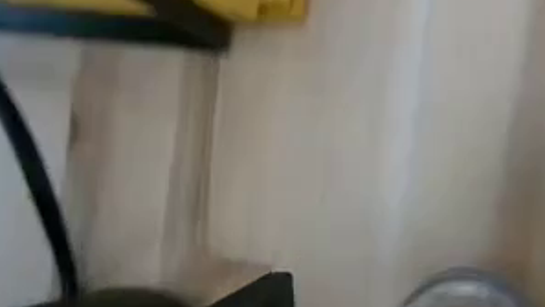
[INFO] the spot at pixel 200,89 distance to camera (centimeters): 22.8
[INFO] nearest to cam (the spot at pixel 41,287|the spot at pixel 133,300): spot at pixel 133,300
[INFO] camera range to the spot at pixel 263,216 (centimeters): 21.5
